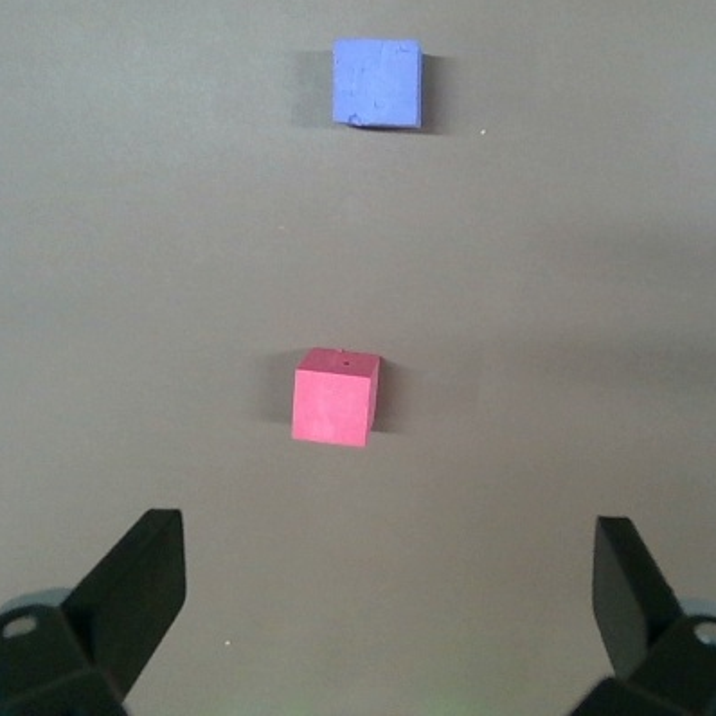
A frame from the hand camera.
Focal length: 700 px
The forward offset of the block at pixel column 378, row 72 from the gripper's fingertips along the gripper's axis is 35.4 centimeters.
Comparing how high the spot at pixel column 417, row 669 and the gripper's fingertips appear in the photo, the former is lower.
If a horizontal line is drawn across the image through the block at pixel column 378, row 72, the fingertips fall below it.
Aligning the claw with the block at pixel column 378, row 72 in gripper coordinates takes 3.0 centimeters to the left and 18.9 centimeters up.
